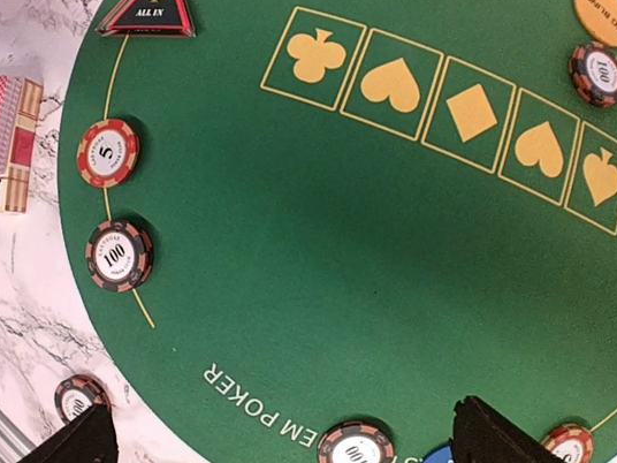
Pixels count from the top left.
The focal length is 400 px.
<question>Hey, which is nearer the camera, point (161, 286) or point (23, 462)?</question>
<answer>In the depth comparison of point (161, 286) and point (23, 462), the closer one is point (23, 462).</answer>
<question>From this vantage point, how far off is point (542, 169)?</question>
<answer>By my estimate, point (542, 169) is 192 millimeters from the camera.</answer>
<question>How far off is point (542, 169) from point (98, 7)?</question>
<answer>The actual distance between point (98, 7) and point (542, 169) is close to 299 millimeters.</answer>
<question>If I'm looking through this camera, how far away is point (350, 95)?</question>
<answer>The estimated depth of point (350, 95) from the camera is 201 millimeters.</answer>
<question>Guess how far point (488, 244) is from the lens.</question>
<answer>The estimated depth of point (488, 244) from the camera is 194 millimeters.</answer>
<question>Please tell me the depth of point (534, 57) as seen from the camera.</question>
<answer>From the viewpoint of this photo, point (534, 57) is 193 millimeters away.</answer>
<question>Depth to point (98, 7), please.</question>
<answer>The photo places point (98, 7) at a depth of 216 millimeters.</answer>
